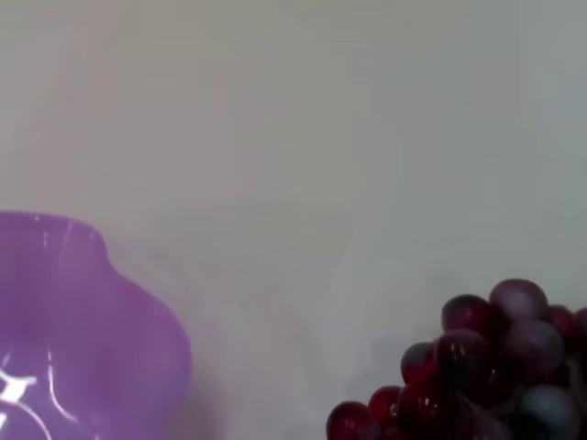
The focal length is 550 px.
[INFO] closer one (point (271, 393), point (111, 187)): point (271, 393)
[INFO] point (131, 295) vs point (78, 199) nearer: point (131, 295)
[INFO] distance camera to point (207, 272): 283 mm
[INFO] real distance point (271, 393) to point (78, 199): 168 mm
[INFO] point (375, 124) distance to camera: 347 mm
